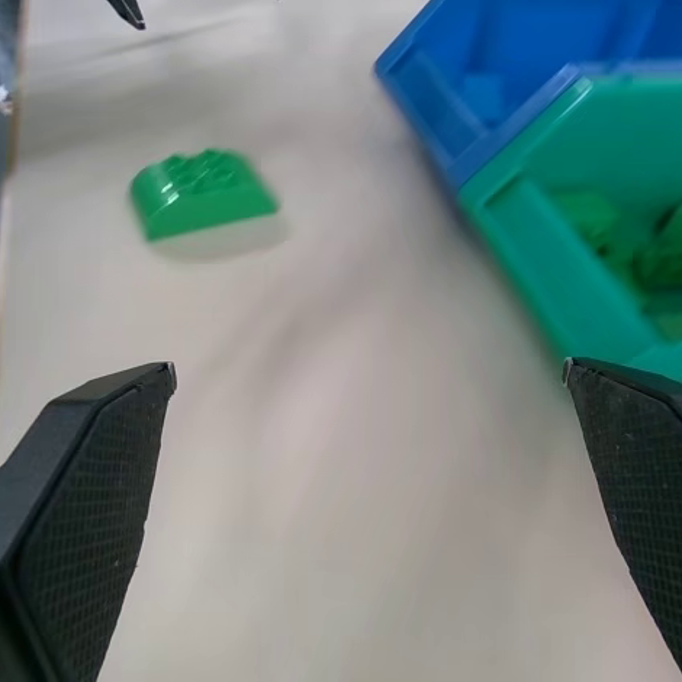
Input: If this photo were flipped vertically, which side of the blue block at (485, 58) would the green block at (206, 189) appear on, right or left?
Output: left
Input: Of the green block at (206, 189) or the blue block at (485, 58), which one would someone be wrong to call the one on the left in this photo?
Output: the blue block
